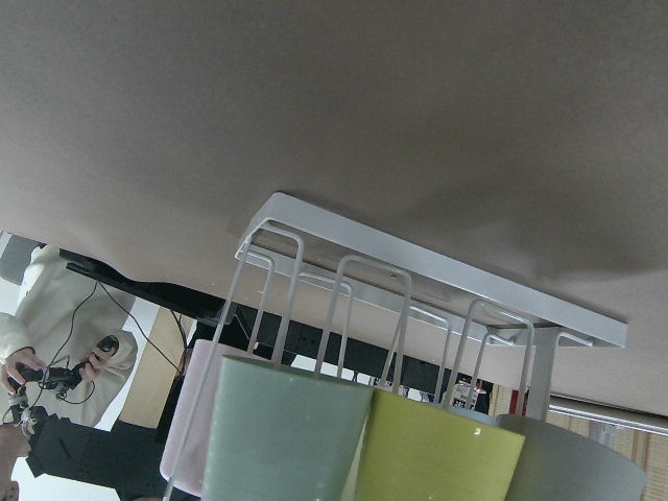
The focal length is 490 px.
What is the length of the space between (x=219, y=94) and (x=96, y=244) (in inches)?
17.63

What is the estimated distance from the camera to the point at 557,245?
21.0 cm

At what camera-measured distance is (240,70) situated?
0.149 meters

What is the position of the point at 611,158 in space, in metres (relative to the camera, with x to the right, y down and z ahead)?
(0.081, -0.028, 0.141)

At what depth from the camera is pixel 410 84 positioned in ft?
0.438

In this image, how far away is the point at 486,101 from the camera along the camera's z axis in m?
0.132

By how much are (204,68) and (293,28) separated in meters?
0.041

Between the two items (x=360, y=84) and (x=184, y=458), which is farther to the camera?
(x=184, y=458)

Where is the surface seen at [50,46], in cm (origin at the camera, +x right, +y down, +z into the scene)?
(-9.7, -7.1, 16.5)

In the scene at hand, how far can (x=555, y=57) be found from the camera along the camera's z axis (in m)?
0.111

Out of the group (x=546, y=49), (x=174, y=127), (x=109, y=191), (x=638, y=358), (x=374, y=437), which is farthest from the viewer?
(x=638, y=358)

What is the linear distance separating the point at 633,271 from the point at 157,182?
246mm

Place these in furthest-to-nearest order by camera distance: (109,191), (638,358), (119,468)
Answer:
(119,468) > (638,358) > (109,191)

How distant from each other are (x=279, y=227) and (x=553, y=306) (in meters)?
0.161

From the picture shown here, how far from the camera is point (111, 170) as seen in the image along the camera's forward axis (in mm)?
277

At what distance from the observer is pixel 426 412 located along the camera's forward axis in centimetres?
21.0

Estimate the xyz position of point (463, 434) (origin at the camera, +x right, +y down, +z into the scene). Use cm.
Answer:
(5.5, 7.7, 20.6)

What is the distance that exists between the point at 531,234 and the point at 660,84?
0.101 m

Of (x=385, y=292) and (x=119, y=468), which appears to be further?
(x=119, y=468)

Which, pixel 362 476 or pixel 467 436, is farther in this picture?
pixel 362 476

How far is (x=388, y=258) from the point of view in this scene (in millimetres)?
249

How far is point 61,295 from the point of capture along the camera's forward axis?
147.6cm

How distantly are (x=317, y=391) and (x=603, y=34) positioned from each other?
0.158 metres
